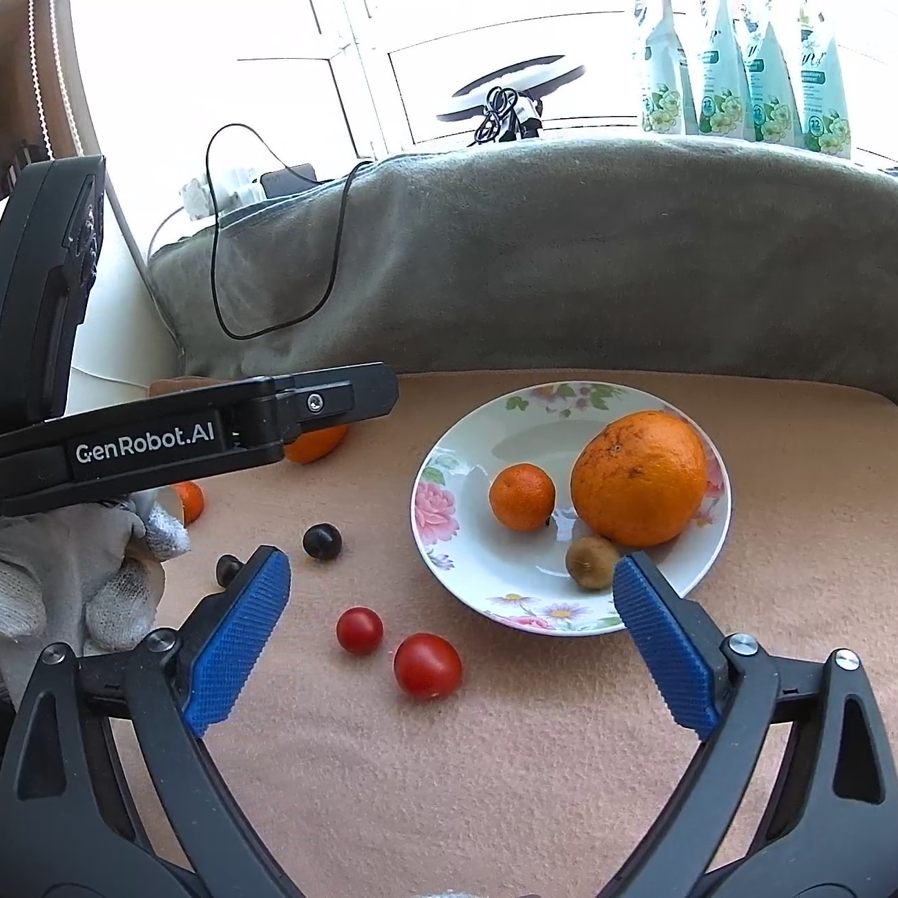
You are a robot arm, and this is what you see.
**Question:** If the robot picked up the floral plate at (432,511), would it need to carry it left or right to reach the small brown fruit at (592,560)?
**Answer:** right

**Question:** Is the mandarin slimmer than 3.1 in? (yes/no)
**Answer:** Yes.

